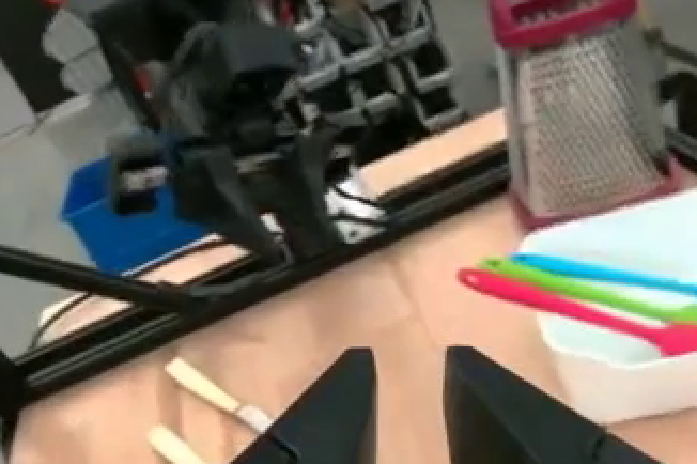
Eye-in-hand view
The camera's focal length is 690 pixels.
- Report the distance the red utensil lies ahead of the fingertips along the gripper's heading. A rough figure will do.
- Roughly 13 in
- Is the red utensil on the left or right of the gripper as seen in the photo?
- Right
